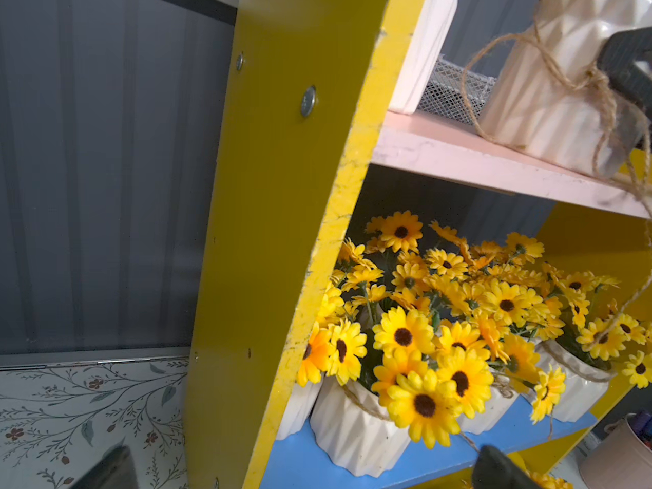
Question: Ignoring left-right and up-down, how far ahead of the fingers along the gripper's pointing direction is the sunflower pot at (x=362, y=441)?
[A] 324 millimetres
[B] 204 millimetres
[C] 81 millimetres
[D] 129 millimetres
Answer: [D] 129 millimetres

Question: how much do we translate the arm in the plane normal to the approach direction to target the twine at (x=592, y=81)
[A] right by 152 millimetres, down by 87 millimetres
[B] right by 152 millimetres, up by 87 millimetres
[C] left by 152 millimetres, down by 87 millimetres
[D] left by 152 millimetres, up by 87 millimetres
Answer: [B] right by 152 millimetres, up by 87 millimetres

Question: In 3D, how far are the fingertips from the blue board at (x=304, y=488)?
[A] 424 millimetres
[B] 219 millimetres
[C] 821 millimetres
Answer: [B] 219 millimetres

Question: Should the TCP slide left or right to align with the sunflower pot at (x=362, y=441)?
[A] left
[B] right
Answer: [B] right

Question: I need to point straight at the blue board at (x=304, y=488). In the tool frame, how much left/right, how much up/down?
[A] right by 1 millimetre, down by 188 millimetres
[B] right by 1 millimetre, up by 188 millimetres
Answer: [A] right by 1 millimetre, down by 188 millimetres

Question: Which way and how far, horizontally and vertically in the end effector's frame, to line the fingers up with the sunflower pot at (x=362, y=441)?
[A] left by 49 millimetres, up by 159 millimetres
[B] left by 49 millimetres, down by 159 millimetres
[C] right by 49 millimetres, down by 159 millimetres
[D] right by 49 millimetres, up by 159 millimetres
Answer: [C] right by 49 millimetres, down by 159 millimetres

